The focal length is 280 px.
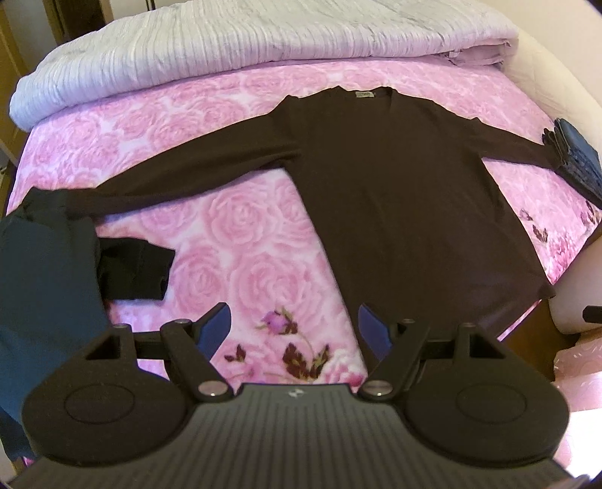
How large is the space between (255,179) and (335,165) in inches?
6.01

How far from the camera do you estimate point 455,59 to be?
82.1 cm

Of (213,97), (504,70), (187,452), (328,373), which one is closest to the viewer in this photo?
(187,452)

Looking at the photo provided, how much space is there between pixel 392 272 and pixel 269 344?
219 mm

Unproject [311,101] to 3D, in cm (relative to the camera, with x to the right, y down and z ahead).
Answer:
(2.8, -34.1, 59.9)

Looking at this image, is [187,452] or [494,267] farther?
[494,267]

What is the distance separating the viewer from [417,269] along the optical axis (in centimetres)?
43.6

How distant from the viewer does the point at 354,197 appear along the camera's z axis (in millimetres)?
488

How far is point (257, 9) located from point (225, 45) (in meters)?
0.280

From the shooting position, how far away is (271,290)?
0.405 metres

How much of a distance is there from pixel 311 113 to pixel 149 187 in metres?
0.378

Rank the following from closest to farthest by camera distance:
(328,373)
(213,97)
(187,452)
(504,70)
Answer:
(187,452)
(328,373)
(213,97)
(504,70)

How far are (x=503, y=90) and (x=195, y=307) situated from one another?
1302 mm

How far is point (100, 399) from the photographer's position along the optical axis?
0.049 meters

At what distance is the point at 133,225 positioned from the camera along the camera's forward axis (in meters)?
0.433

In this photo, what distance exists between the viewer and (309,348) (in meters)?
0.371

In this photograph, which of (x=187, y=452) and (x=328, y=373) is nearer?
(x=187, y=452)

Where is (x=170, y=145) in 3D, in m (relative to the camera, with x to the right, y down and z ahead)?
(-0.271, -0.215, 0.524)

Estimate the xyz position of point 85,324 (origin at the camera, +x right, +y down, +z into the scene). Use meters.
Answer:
(-0.291, 0.105, 0.292)

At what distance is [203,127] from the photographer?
1.812ft

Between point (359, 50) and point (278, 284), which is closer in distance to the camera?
point (278, 284)

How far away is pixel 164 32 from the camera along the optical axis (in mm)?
561

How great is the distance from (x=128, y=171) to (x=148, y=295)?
0.280m
